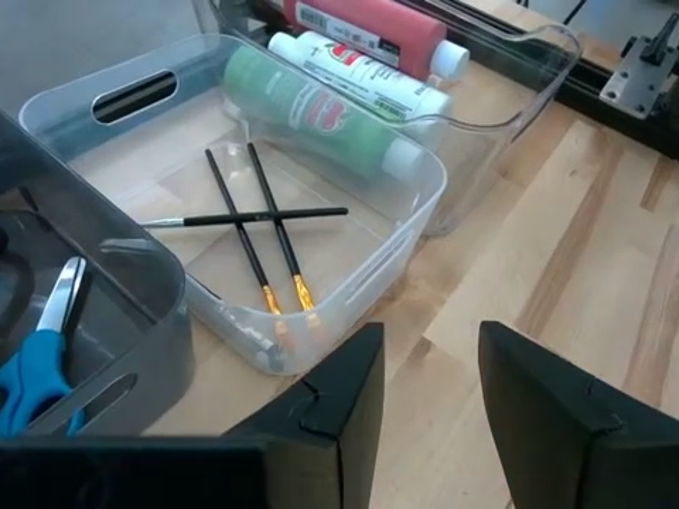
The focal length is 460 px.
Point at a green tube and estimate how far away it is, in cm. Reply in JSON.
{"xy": [283, 99], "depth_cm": 33.4}
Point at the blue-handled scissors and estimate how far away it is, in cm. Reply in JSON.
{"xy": [28, 376], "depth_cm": 21.0}
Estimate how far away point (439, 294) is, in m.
0.306
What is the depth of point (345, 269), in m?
0.304
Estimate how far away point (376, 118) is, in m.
0.321
